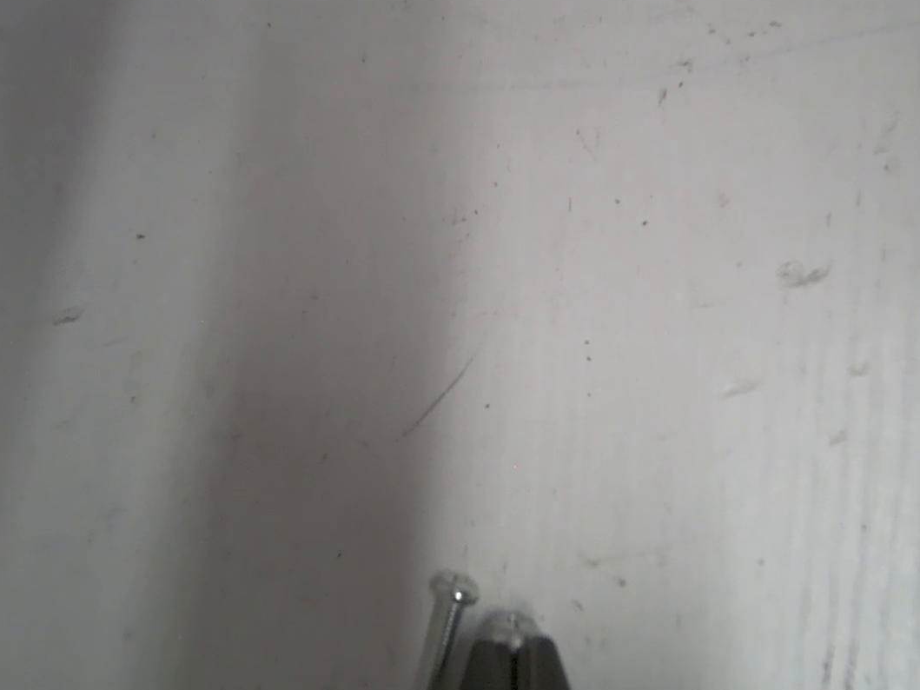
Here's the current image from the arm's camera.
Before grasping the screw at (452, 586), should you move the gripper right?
no
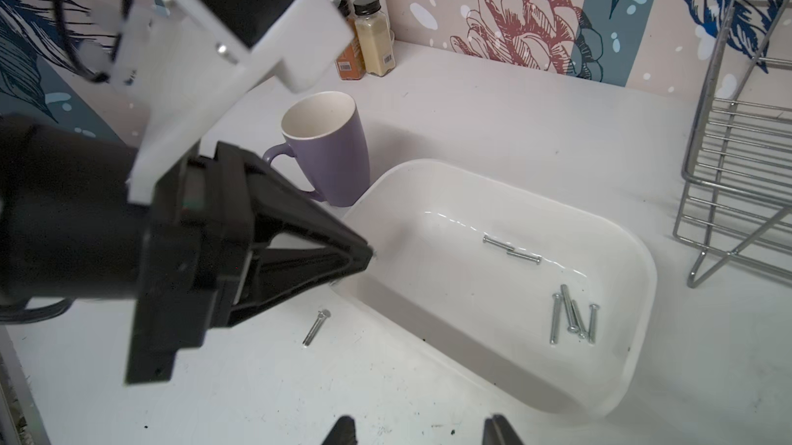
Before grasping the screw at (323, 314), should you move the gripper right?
no
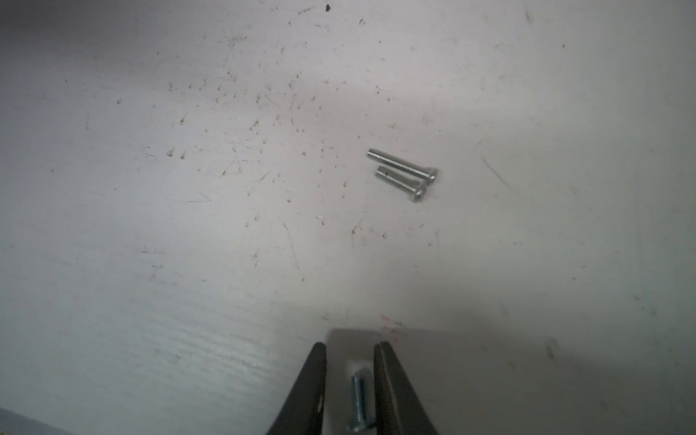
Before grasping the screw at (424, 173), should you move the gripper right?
yes
